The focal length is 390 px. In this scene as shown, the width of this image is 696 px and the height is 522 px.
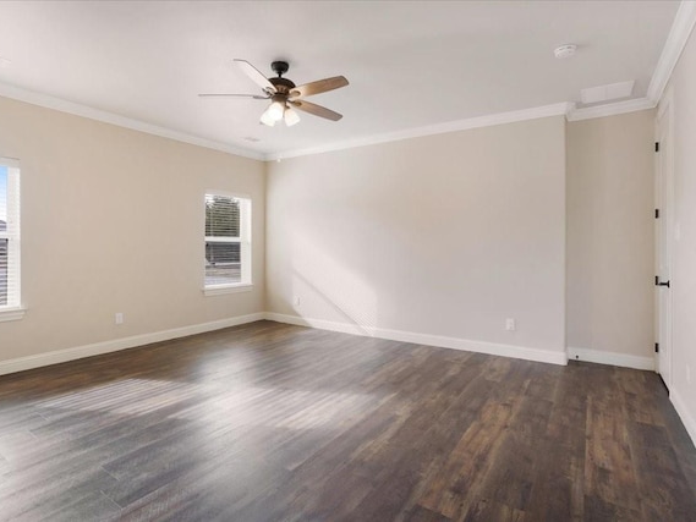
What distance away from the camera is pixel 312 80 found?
3483 mm

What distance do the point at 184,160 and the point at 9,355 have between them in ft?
9.72

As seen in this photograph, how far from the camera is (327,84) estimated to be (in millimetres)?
2871

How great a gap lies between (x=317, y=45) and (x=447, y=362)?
3.29m

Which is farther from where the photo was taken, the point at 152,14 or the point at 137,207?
the point at 137,207

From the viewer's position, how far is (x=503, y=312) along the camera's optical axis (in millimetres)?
4488

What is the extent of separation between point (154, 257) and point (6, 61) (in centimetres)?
243

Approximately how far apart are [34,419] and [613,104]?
5.84 metres

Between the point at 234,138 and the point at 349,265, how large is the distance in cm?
244

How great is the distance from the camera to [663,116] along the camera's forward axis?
357cm

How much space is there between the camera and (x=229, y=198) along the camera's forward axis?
19.6ft

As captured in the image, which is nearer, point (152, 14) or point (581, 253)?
point (152, 14)

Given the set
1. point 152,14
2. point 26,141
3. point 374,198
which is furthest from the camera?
point 374,198

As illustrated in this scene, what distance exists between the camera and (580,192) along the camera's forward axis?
430 centimetres

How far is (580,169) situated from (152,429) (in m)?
4.74

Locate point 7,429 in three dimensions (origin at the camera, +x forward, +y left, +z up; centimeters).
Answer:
(253, 231, -114)

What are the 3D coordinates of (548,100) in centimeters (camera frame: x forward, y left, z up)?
(400, -204, 163)

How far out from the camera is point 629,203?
4084mm

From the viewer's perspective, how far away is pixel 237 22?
257 centimetres

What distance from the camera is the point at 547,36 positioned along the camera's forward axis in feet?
9.14

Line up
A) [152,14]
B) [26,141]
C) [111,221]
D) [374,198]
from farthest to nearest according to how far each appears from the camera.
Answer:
[374,198], [111,221], [26,141], [152,14]

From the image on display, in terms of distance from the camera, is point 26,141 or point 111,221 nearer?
point 26,141

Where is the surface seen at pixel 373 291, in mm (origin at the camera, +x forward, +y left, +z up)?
(5415, -354, -428)
